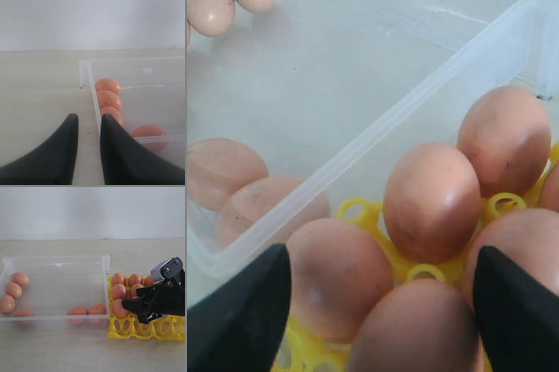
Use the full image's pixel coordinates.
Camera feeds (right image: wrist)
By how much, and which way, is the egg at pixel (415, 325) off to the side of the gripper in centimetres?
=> 0.8cm to the right.
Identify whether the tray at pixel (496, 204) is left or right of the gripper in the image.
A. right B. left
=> A.
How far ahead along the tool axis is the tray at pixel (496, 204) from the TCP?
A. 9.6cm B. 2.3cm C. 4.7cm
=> C.
